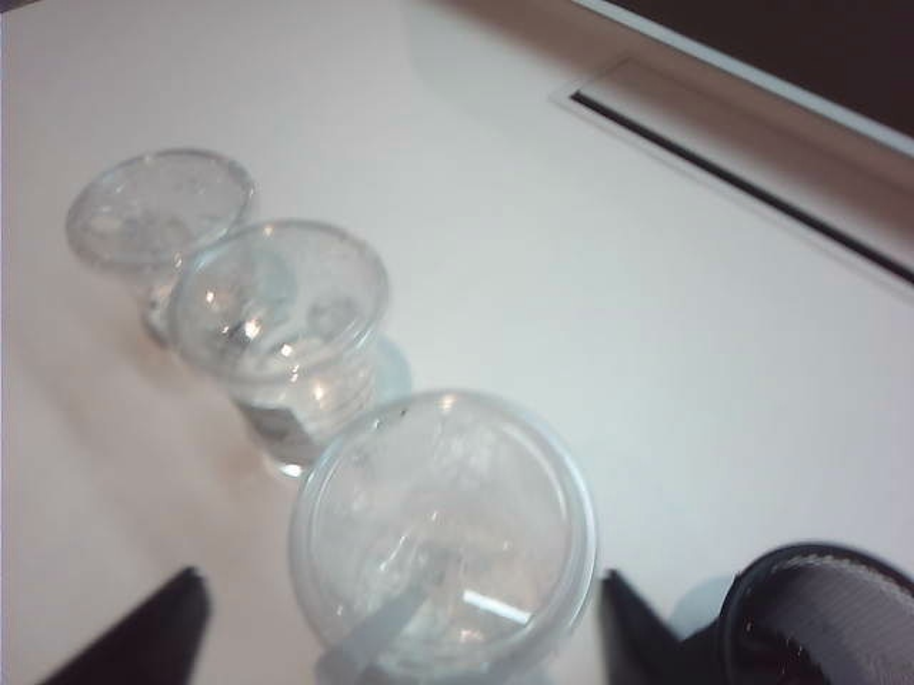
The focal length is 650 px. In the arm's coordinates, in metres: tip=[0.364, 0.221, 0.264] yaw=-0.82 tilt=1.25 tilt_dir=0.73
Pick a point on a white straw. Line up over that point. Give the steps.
White straw: at (374, 637)
Going straight down, the gripper lands: below the picture
Offset right in the picture ≈ -0.012 m
Offset up in the picture ≈ 0.019 m
Picture right, in the arm's axes = (cos(yaw), sin(yaw)) = (cos(-0.82), sin(-0.82)) = (0.682, -0.731)
Picture up, in the arm's axes = (-sin(yaw), cos(yaw)) = (0.731, 0.682)
Move = offset right * picture right + offset up * picture up = -0.012 * (0.682, -0.731) + 0.019 * (0.731, 0.682) = (0.006, 0.022) m
New position = tip + move = (0.364, 0.221) + (0.006, 0.022) = (0.370, 0.243) m
Length of the move = sqrt(0.006^2 + 0.022^2) = 0.023 m
Lined up before moving (within 0.02 m)? 0.023 >= 0.02, so no
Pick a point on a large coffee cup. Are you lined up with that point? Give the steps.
Large coffee cup: at (444, 530)
Going straight down, the gripper lands: below the picture
Offset right in the picture ≈ 0.006 m
Offset up in the picture ≈ 0.048 m
Picture right, in the arm's axes = (cos(yaw), sin(yaw)) = (cos(-0.82), sin(-0.82)) = (0.682, -0.731)
Picture up, in the arm's axes = (-sin(yaw), cos(yaw)) = (0.731, 0.682)
Move = offset right * picture right + offset up * picture up = 0.006 * (0.682, -0.731) + 0.048 * (0.731, 0.682) = (0.039, 0.028) m
New position = tip + move = (0.364, 0.221) + (0.039, 0.028) = (0.403, 0.249) m
Length of the move = sqrt(0.039^2 + 0.028^2) = 0.048 m
Lined up (within 0.02 m)? 0.048 >= 0.02, so no
